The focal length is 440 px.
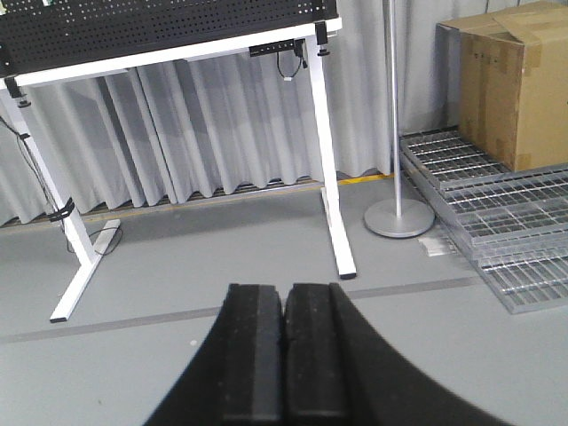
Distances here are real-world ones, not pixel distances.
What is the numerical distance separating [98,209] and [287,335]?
2.41 metres

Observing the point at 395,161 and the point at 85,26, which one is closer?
the point at 85,26

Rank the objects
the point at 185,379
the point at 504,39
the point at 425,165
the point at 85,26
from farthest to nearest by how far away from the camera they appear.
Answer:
the point at 425,165 > the point at 504,39 > the point at 85,26 > the point at 185,379

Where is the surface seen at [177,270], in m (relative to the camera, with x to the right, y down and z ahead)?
(-0.428, 0.285, 1.764)

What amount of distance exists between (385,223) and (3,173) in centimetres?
184.1

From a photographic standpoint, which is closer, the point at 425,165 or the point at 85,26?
the point at 85,26

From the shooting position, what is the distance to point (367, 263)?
5.270 ft

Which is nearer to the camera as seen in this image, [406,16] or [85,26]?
[85,26]

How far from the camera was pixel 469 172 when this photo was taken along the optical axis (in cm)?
168.6

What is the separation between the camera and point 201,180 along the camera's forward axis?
2190 mm

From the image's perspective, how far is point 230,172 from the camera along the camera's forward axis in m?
2.19

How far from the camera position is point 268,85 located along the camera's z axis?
1.98m

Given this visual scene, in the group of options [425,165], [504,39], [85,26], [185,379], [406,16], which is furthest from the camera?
[406,16]

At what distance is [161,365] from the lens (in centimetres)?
132.9

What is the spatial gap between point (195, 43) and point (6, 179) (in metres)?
1.51

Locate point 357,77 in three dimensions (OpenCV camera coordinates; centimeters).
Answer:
(32.9, -54.8, 197.8)

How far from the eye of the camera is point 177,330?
145.1cm

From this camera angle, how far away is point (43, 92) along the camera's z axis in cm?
198.7

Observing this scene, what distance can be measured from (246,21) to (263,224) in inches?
38.20

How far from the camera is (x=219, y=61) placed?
1.92 meters

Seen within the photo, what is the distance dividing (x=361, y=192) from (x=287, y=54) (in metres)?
0.72

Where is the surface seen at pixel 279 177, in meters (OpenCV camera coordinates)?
(-0.025, -0.115, 2.249)

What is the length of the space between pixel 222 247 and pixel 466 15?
1.51m
